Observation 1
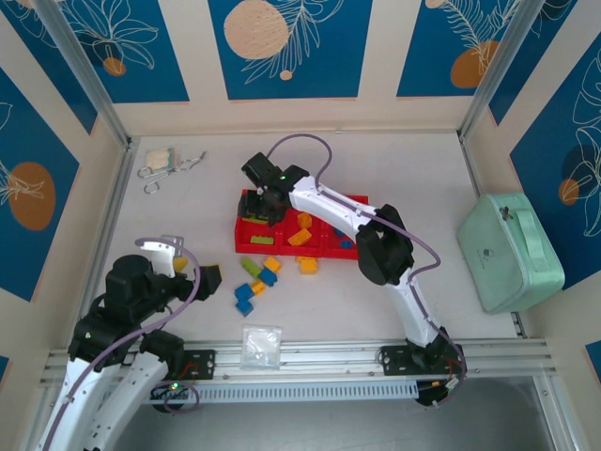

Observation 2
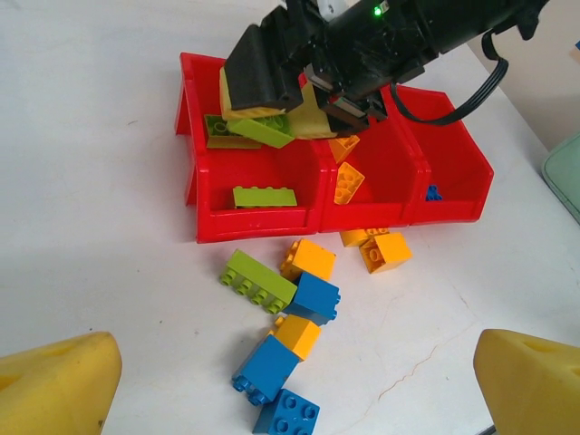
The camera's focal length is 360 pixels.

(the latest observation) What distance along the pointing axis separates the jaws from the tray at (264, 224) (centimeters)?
22.0 cm.
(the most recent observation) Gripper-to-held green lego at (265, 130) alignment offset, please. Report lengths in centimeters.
Left 2.4 cm and up 0.9 cm.
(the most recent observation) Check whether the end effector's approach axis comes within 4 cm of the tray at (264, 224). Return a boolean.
False
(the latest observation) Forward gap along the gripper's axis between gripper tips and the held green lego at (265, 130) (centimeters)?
22.7 cm.
